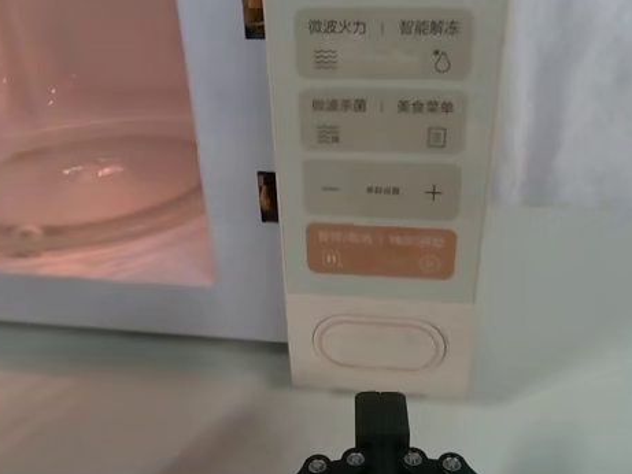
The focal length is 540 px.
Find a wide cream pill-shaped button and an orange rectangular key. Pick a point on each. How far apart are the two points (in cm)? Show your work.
Wide cream pill-shaped button: pixel (379, 343), depth ≈ 23.4 cm
Orange rectangular key: pixel (379, 252), depth ≈ 21.4 cm
Gap across the image ≈ 4.1 cm
Depth gap = 23.4 - 21.4 = 2.0 cm
Distance = √(gap across the image² + depth gap²) = √(4.1² + 2.0²) = 4.6 cm
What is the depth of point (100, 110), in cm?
52.4
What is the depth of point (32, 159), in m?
0.420
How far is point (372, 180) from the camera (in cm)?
20.0
